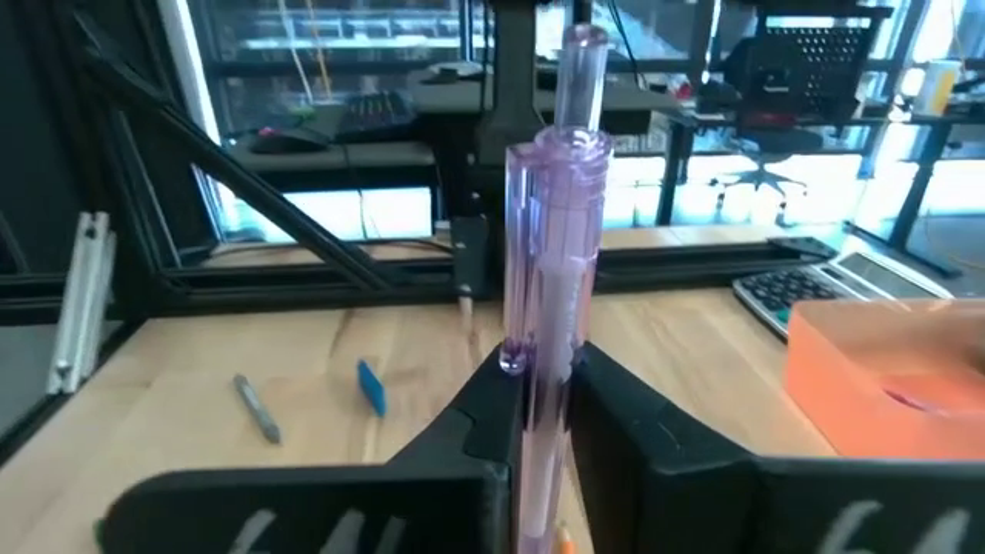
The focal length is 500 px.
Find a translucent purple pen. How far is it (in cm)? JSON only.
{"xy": [559, 168], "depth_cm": 7.6}
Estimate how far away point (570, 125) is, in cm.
7.9
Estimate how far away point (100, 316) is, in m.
0.41
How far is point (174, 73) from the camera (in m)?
2.73
